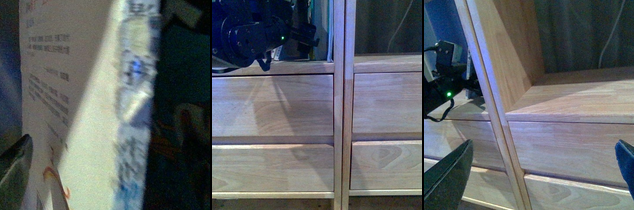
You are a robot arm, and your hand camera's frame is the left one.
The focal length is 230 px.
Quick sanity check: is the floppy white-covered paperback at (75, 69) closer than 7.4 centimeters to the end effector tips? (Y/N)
Y
